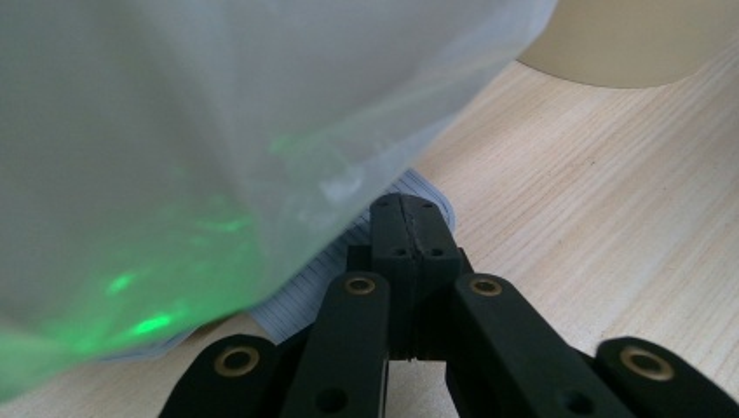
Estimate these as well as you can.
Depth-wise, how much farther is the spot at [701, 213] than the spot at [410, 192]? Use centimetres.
2.2
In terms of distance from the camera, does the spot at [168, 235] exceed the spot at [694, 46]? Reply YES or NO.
NO
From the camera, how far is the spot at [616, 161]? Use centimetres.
16.0
